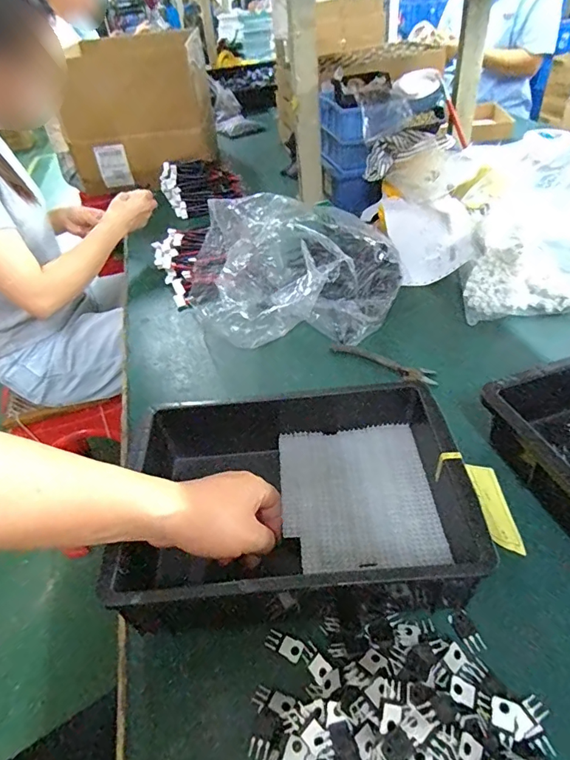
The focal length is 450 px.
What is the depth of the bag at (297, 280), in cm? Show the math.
Opposite edges: (193, 276), (402, 276)
True span ≈ 31.9 cm
Span in the image = 402 - 193 = 209 px
Depth = focal length · true span / span in the image = 450 · 31.9 / 209 = 68.7 cm
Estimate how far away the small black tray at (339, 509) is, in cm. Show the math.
Opposite edges: (98, 584), (497, 551)
True span ≈ 38.7 cm
Span in the image = √((497 - 98)² + (584 - 551)²) = 400 px
Depth = focal length · true span / span in the image = 450 · 38.7 / 400 = 43.5 cm
